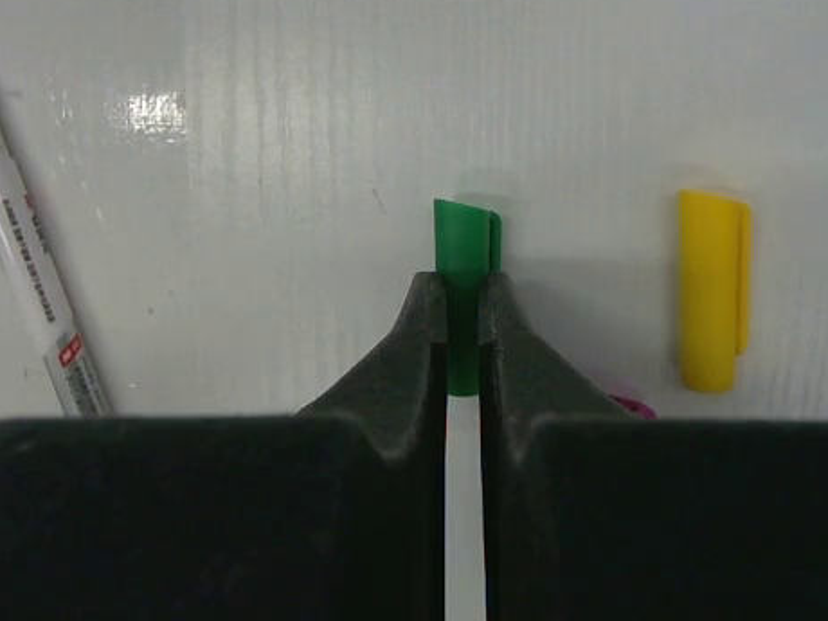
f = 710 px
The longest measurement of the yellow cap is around 4.0 cm.
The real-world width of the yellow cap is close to 1.4 cm.
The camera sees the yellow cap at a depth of 13.7 cm.
